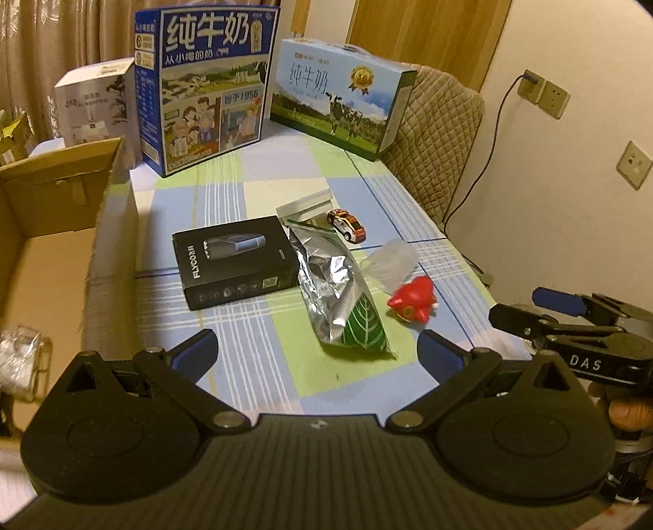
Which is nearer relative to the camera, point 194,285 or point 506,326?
point 506,326

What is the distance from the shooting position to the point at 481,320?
0.37 metres

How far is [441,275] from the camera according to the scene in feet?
1.36

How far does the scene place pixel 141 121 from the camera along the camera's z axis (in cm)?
40.8

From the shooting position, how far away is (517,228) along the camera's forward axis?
0.79 m

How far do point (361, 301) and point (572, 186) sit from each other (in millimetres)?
734

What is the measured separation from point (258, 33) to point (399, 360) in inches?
20.73

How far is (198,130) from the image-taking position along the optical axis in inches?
17.58

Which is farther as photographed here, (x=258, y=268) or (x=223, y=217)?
(x=223, y=217)

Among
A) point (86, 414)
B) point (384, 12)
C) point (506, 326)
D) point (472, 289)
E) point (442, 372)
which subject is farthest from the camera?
point (384, 12)

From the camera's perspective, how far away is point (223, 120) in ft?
1.56

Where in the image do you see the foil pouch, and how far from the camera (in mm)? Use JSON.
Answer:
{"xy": [327, 281], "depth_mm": 325}

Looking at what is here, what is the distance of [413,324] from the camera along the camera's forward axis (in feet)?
1.13

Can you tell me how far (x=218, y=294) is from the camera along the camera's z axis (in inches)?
11.93

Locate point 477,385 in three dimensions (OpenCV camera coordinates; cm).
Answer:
(4.4, 3.5, 7.1)

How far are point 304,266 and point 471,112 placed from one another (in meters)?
0.81

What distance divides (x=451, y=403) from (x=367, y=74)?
1.898 ft

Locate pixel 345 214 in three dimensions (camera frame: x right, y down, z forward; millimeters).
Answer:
(38, -63, 437)
